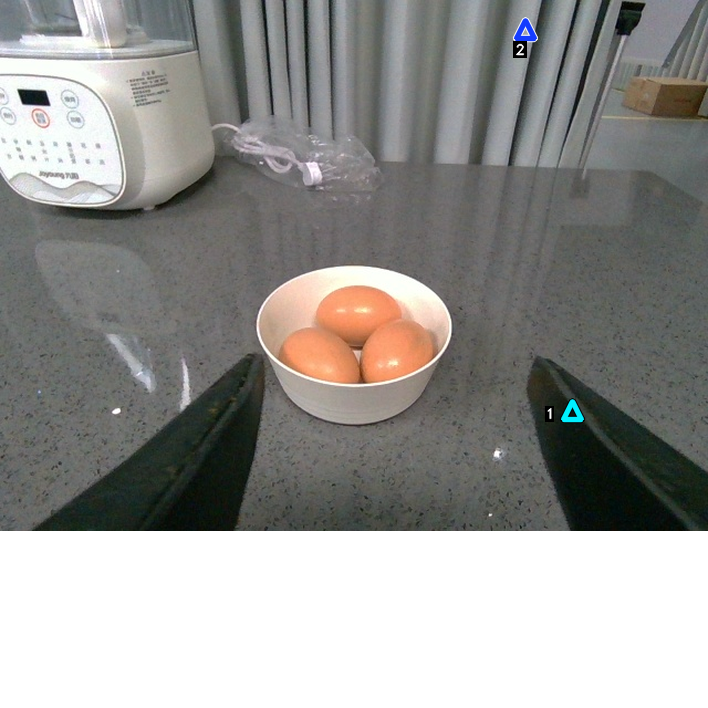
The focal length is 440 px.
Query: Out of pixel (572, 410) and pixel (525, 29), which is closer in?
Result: pixel (572, 410)
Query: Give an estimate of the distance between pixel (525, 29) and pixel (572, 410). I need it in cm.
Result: 66.5
